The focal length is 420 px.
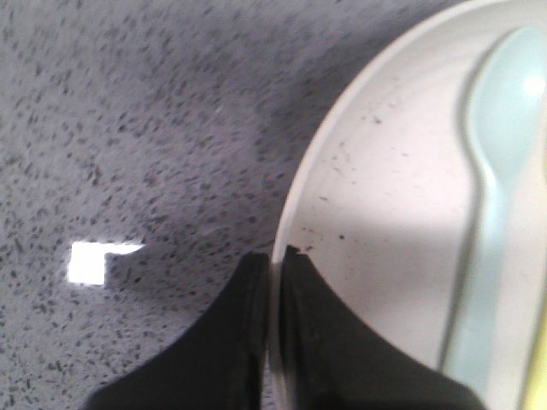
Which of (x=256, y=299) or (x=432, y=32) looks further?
(x=432, y=32)

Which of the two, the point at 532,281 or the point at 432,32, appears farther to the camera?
the point at 532,281

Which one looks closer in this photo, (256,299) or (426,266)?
(256,299)

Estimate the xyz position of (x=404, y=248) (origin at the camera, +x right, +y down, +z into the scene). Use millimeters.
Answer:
(50, 24, 161)

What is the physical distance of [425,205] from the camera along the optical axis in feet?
0.531

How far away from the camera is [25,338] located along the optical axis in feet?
0.509

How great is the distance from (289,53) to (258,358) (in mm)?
115

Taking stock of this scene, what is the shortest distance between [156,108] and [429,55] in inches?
4.00

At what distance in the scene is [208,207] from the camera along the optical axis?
0.161 metres

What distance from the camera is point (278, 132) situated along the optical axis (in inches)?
6.45

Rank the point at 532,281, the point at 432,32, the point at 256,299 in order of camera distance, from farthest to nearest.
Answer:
the point at 532,281 → the point at 432,32 → the point at 256,299

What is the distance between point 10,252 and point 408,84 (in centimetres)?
15.7

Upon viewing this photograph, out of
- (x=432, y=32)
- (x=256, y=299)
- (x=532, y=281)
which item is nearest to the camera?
(x=256, y=299)

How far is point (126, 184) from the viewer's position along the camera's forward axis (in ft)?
0.519

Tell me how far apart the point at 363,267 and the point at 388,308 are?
0.020 m

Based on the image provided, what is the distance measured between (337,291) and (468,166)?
7.0cm

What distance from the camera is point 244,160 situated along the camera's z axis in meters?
0.163

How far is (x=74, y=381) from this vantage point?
15.7 cm

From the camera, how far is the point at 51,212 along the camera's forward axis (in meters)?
0.156

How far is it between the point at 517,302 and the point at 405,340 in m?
0.049

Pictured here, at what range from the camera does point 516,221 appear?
0.166m

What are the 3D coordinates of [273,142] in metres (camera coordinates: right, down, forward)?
(0.000, -0.017, 0.164)

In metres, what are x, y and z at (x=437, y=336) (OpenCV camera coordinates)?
(0.064, 0.059, 0.166)
